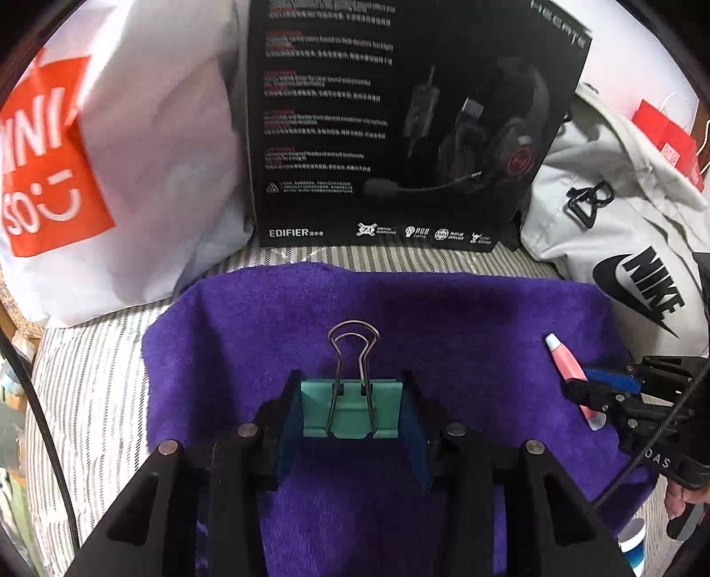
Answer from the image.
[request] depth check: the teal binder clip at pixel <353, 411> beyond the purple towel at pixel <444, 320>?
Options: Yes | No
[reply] No
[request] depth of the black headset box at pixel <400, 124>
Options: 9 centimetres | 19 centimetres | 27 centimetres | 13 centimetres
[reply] 13 centimetres
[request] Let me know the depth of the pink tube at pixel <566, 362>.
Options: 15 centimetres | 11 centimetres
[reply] 15 centimetres
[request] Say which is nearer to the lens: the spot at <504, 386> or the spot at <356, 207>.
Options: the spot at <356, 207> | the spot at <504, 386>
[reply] the spot at <504, 386>
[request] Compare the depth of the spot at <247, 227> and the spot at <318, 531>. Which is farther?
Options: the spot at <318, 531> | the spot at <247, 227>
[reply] the spot at <247, 227>
